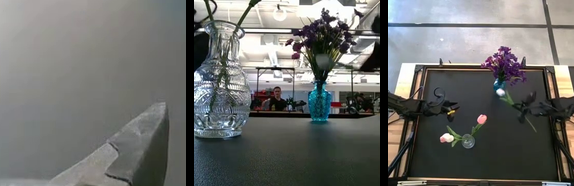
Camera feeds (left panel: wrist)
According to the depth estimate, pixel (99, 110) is 8 inches from the camera.
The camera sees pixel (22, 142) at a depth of 8 inches.
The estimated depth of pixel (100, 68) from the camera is 9 inches.
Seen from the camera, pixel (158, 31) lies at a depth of 10 inches.
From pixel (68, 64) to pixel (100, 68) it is 1 inch.
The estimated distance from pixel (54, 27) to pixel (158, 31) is 3 inches.
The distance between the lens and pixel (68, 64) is 9 inches.
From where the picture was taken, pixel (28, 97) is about 9 inches away.
